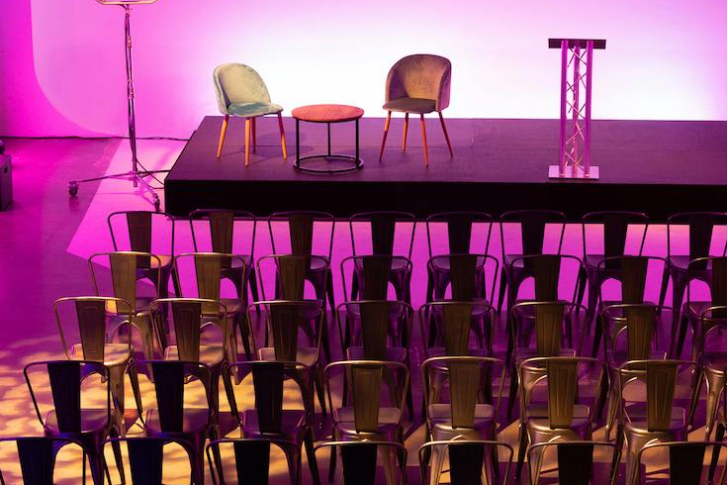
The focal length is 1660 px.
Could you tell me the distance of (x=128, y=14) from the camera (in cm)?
1419

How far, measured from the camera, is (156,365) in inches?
311

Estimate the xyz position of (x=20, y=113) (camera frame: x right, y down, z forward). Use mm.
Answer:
(-3264, -1231, 15995)

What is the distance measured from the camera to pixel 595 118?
15157 mm

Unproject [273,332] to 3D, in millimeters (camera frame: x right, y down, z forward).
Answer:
(-474, 472, 8830)

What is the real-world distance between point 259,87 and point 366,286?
4.75 m

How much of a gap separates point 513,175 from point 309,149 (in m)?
1.90

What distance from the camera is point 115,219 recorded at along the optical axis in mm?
13308

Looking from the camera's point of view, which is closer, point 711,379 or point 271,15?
point 711,379

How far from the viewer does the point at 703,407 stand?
9.59 m

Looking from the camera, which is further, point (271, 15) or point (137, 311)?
point (271, 15)

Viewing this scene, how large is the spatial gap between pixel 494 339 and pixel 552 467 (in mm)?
2197

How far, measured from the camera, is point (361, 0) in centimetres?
1523

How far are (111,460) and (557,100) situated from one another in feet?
24.0

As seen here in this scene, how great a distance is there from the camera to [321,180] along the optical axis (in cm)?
1269

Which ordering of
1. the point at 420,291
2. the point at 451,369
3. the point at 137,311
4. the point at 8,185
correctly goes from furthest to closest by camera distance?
1. the point at 8,185
2. the point at 420,291
3. the point at 137,311
4. the point at 451,369

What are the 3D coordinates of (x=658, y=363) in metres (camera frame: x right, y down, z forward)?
(1.40, 0.57, 7.85)

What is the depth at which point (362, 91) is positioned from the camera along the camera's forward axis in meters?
15.4

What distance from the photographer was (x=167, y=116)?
621 inches

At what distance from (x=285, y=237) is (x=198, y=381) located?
3.15 m

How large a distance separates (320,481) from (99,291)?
364cm

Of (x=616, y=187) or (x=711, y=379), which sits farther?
(x=616, y=187)

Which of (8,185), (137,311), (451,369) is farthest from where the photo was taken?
(8,185)
